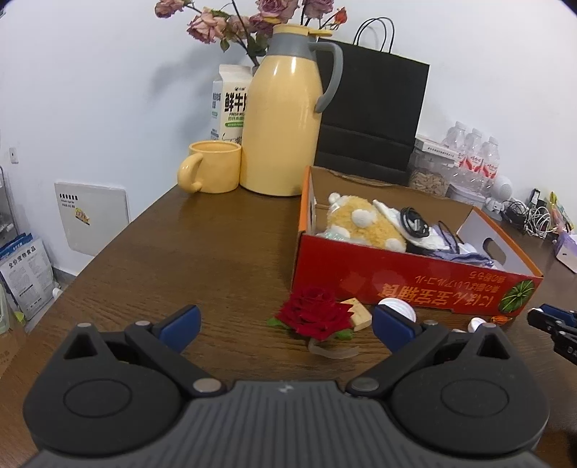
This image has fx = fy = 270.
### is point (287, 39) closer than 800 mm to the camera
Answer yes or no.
yes

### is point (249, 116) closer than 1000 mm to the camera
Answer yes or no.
yes

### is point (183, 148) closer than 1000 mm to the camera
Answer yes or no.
yes

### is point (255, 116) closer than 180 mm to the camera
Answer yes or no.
no

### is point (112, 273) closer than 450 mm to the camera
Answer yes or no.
yes

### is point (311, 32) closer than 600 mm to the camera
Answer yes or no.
yes

